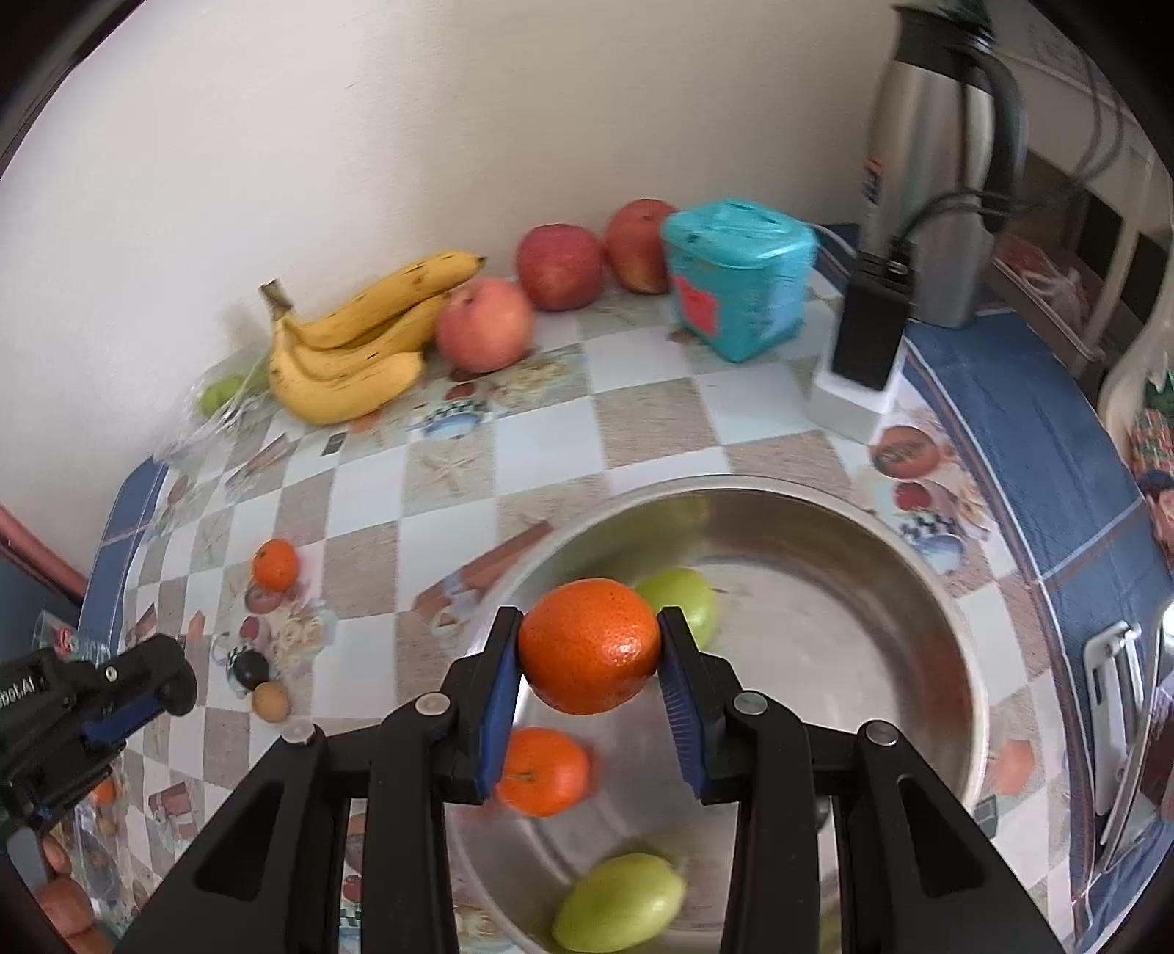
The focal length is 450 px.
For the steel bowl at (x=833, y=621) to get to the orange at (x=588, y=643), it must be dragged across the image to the left.
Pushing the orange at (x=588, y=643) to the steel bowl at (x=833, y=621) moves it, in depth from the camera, farther
